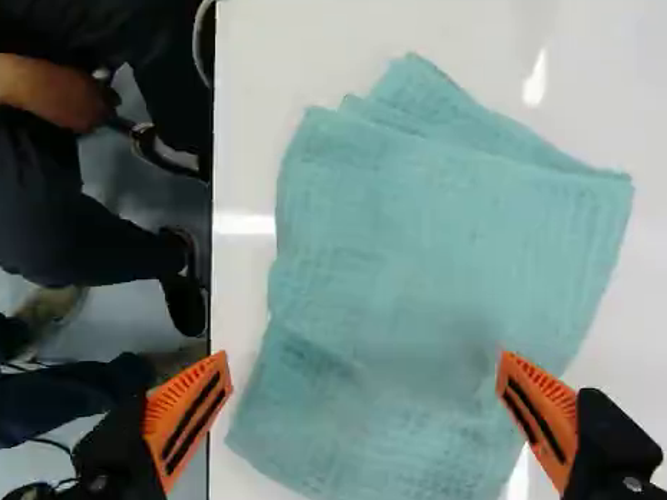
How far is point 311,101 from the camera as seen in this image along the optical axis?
0.214 metres

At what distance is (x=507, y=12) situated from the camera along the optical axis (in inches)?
8.32

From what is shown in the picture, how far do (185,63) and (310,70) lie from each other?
0.368 meters

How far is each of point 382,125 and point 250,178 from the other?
82mm

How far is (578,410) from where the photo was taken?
0.110 m

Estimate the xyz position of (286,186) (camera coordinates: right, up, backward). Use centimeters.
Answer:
(-2.5, 3.4, -19.5)

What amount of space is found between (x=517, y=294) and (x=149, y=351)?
3.439ft

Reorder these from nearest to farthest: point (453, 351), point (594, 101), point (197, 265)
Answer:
1. point (453, 351)
2. point (594, 101)
3. point (197, 265)

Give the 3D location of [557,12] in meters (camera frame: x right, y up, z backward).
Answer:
(0.135, 0.144, -0.210)

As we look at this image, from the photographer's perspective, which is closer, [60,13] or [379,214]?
[379,214]

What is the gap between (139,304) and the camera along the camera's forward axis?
100.6 centimetres

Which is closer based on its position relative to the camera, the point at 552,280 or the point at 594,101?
the point at 552,280

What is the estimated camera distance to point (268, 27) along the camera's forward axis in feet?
0.720

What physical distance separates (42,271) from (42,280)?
24mm

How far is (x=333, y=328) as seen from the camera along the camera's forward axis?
182mm

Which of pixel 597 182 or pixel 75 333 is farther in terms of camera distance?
pixel 75 333

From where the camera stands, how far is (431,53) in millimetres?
212

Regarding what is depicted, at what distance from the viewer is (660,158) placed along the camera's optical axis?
7.84 inches

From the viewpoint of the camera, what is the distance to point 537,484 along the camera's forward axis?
0.599ft

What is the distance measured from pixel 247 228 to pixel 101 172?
3.395ft

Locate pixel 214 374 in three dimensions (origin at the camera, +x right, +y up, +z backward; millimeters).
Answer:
(-57, -61, -165)

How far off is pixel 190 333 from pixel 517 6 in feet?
3.148

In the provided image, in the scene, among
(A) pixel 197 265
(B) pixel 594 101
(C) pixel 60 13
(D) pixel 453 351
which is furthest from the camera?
(A) pixel 197 265
